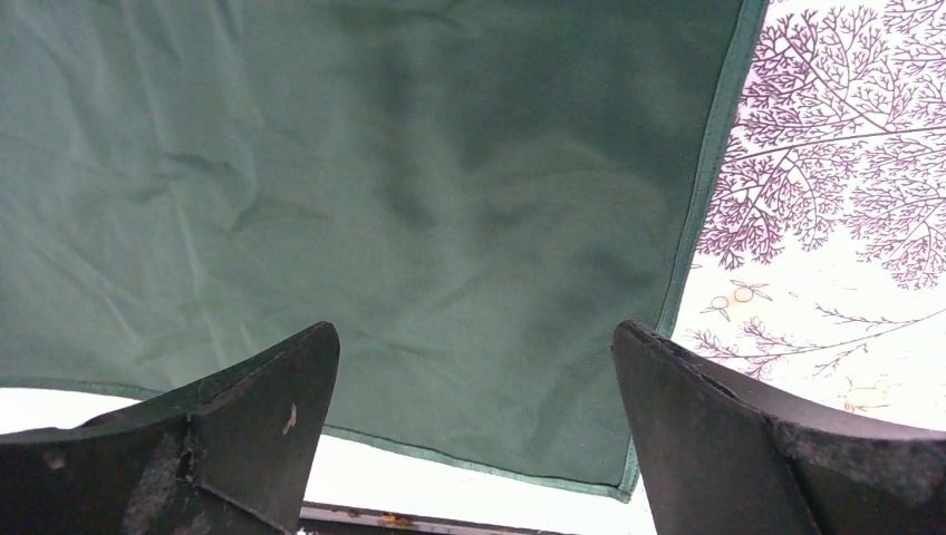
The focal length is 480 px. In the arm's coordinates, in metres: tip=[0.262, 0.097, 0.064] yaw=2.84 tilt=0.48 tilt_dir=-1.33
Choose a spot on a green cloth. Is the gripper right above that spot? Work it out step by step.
Green cloth: pixel (408, 169)
Spot straight below the gripper: (515, 251)
Error right in the image ~ -0.045 m
Error up in the image ~ 0.032 m
Image right, in the arm's axes = (cos(yaw), sin(yaw)) = (cos(2.84), sin(2.84)) = (-0.955, 0.297)
Image up, in the arm's axes = (-sin(yaw), cos(yaw)) = (-0.297, -0.955)
Move = error right * image right + error up * image up = -0.045 * (-0.955, 0.297) + 0.032 * (-0.297, -0.955) = (0.033, -0.044) m
New position = tip + move = (0.262, 0.097) + (0.033, -0.044) = (0.295, 0.053) m
Distance to move = sqrt(0.033**2 + (-0.044)**2) = 0.055 m
Lined up (within 0.02 m)? 0.055 >= 0.02, so no
